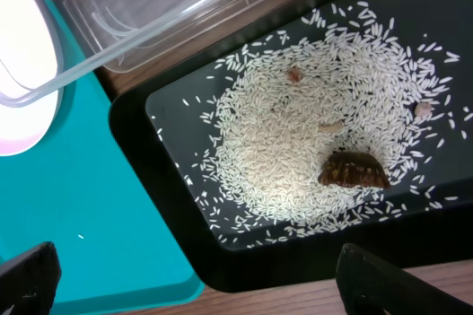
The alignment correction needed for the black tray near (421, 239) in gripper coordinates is 16 cm right and 7 cm down.
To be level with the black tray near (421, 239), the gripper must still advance 9 cm.
